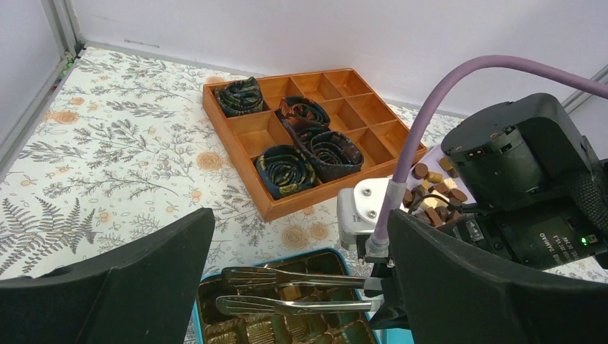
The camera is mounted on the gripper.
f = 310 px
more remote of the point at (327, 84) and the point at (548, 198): The point at (327, 84)
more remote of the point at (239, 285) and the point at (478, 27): The point at (478, 27)
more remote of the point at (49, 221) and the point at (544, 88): The point at (544, 88)
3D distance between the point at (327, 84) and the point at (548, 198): 0.511 m
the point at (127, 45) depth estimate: 0.599 m
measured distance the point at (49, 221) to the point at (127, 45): 0.390 m
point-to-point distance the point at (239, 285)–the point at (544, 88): 0.899 m
